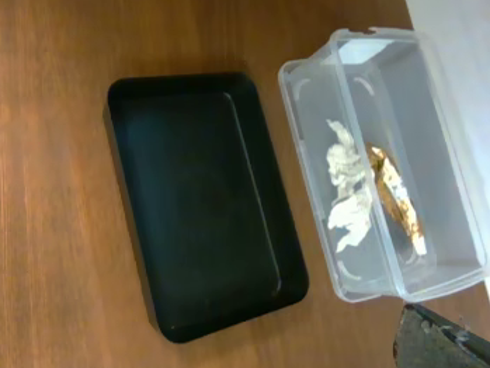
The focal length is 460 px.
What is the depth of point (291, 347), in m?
0.528
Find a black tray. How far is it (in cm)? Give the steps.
Location: (208, 211)
Edges: (170, 77), (236, 322)
Size in pixels = √((236 - 170)² + (322 - 77)²) = 254 px
True size ≈ 28.4 cm
Distance = focal length × true size / size in pixels = 460 × 28.4 / 254 = 51.4 cm
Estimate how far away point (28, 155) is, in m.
0.457
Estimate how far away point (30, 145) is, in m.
0.460
